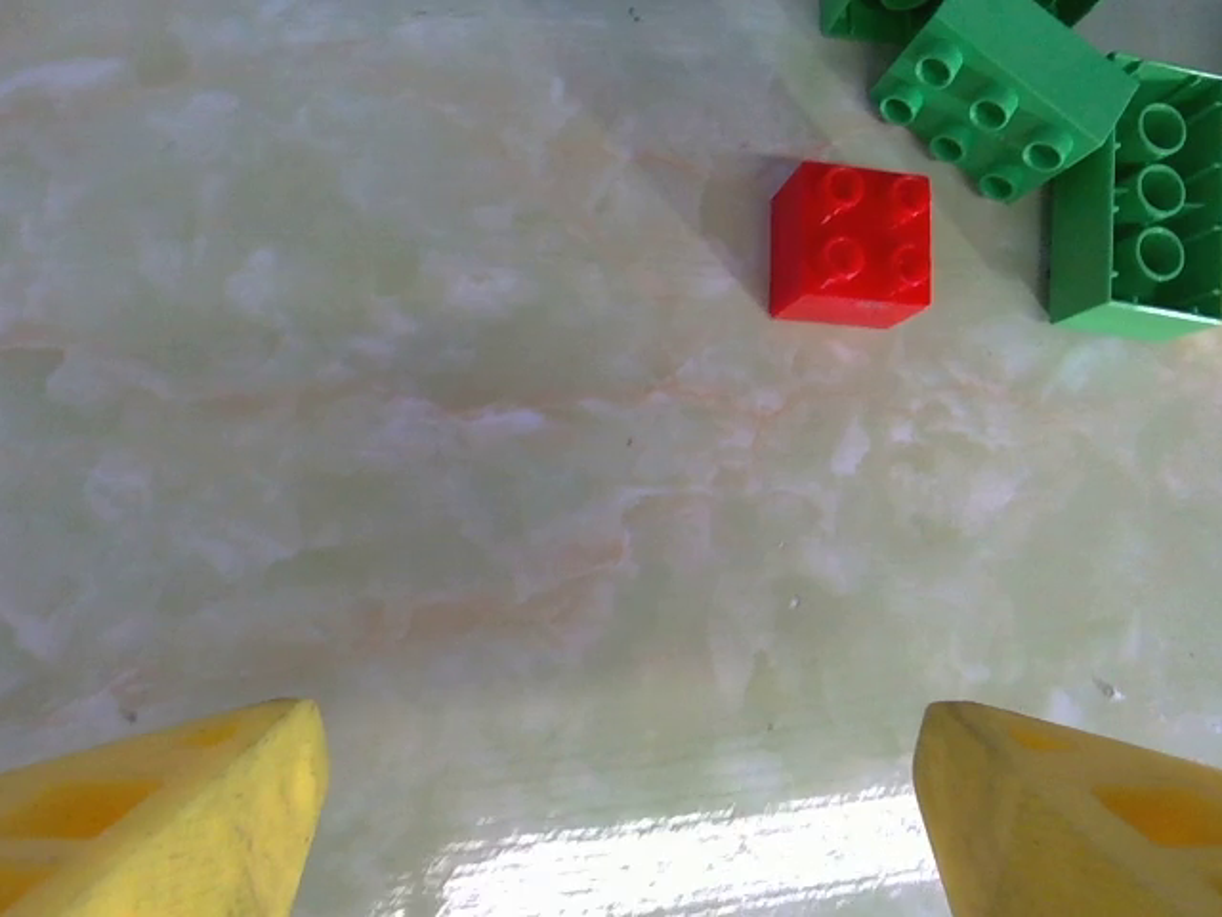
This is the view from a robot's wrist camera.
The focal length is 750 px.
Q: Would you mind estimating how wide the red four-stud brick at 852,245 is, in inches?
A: 1.4 in
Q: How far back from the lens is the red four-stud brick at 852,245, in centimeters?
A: 16.2 cm
